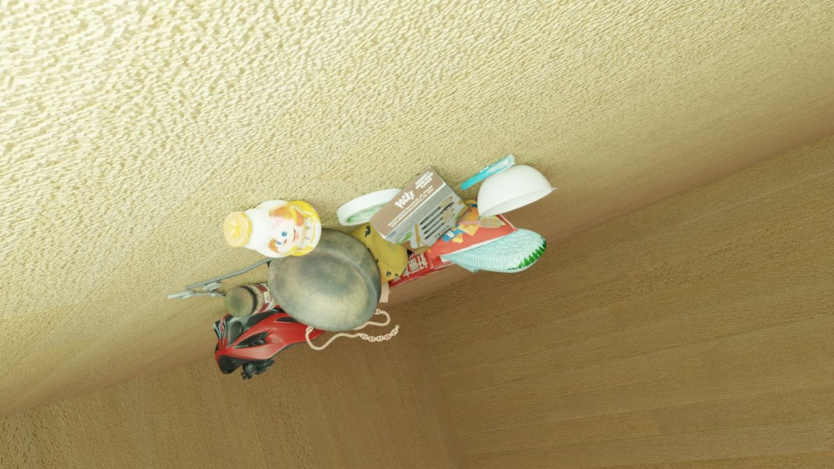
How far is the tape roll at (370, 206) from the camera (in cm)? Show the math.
Edges: (336, 214), (400, 190)
True size ~ 9.1 cm
Size in pixels = sqrt((400 - 336)**2 + (214 - 190)**2) = 68 px
Focal length ~ 600 px
Distance = focal length * true size / size in pixels = 600 * 9.1 / 68 = 80.3 cm
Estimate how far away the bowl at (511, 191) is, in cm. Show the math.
Edges: (477, 207), (545, 177)
True size ~ 11.3 cm
Size in pixels = sqrt((545 - 477)**2 + (207 - 177)**2) = 74 px
Distance = focal length * true size / size in pixels = 600 * 11.3 / 74 = 91.6 cm
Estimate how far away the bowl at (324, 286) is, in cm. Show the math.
Edges: (267, 280), (381, 279)
True size ~ 16.4 cm
Size in pixels = sqrt((381 - 267)**2 + (280 - 279)**2) = 114 px
Distance = focal length * true size / size in pixels = 600 * 16.4 / 114 = 86.3 cm
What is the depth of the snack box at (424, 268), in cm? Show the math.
Edges: (389, 286), (452, 262)
True size ~ 14.1 cm
Size in pixels = sqrt((452 - 389)**2 + (286 - 262)**2) = 67 px
Distance = focal length * true size / size in pixels = 600 * 14.1 / 67 = 126.3 cm
